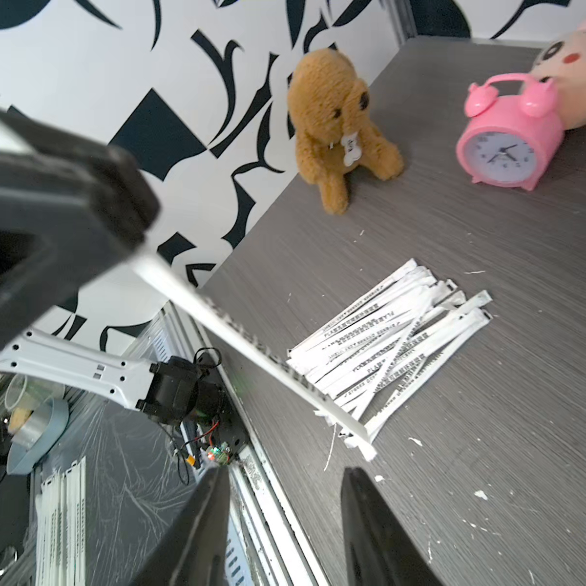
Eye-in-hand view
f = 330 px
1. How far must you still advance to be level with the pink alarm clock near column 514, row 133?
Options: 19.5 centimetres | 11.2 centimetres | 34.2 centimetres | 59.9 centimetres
34.2 centimetres
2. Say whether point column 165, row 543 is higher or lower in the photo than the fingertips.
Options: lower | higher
lower
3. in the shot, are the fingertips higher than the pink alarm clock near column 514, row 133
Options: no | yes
no
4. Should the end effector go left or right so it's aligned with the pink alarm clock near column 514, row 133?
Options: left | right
right
